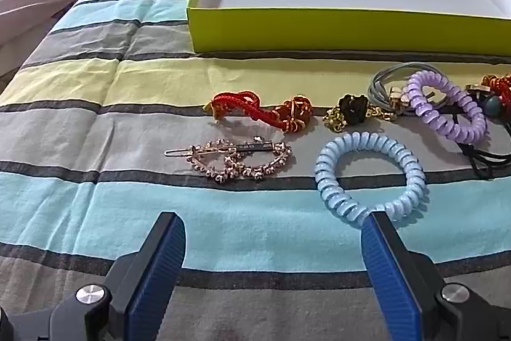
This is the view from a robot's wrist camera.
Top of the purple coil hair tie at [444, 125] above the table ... 0.022 meters.
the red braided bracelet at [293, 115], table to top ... 0.015 meters.
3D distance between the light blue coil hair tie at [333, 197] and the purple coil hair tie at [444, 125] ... 0.071 meters.
